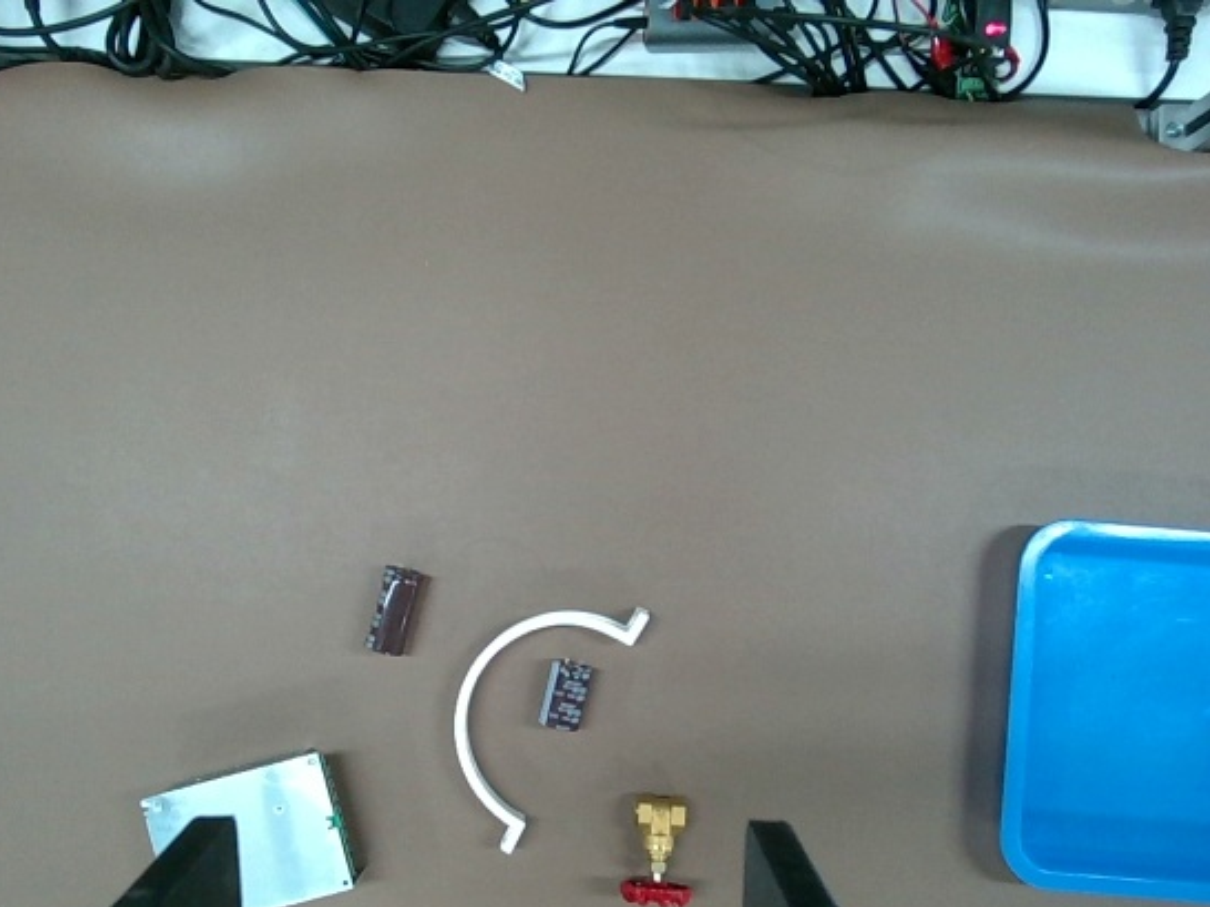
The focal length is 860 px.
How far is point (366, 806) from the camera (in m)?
0.633
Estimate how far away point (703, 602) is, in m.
0.638
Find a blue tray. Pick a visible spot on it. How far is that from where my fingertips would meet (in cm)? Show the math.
Where the fingertips would meet: pixel (491, 866), depth ≈ 16.4 cm
Blue tray: pixel (1137, 710), depth ≈ 63.5 cm
Ahead = object depth − fingertip depth = 63.5 − 16.4 = 47.1 cm
Right of the fingertips ≈ 45.2 cm
Down from the fingertips ≈ 6.4 cm
Distance = √(ahead² + right² + down²) = √(47.1² + 45.2² + 6.4²) = 65.6 cm
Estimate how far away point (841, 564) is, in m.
0.640
